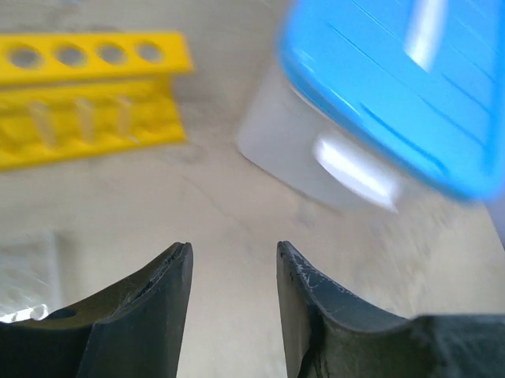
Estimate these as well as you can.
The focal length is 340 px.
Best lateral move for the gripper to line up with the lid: right.
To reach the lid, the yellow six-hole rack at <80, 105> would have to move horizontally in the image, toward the right.
